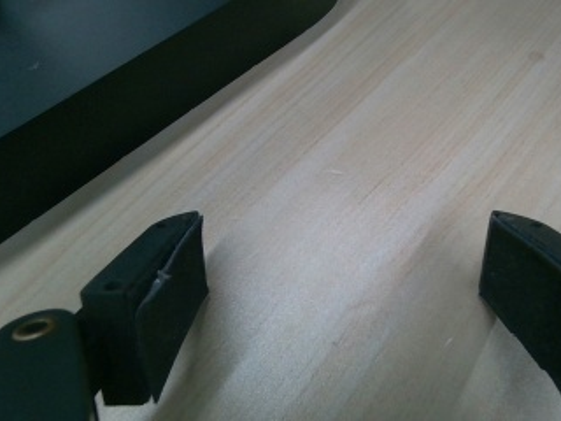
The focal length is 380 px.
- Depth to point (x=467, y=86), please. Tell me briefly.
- 14.0cm from the camera.
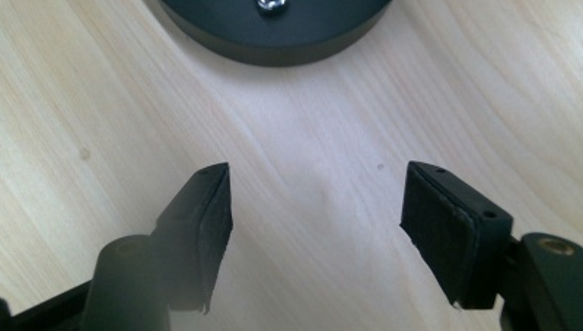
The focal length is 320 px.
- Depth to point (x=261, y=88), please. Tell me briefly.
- 17.7cm from the camera.
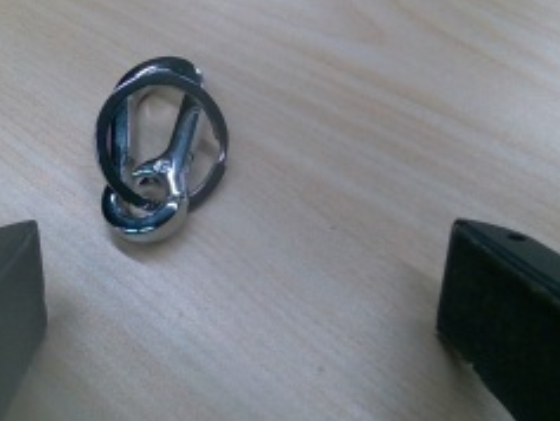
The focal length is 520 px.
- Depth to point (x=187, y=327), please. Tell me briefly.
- 10.0cm from the camera.
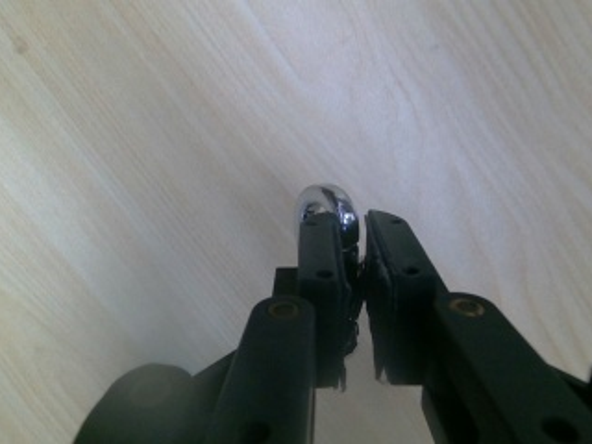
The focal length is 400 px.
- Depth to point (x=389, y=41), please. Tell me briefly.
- 15.4cm from the camera.
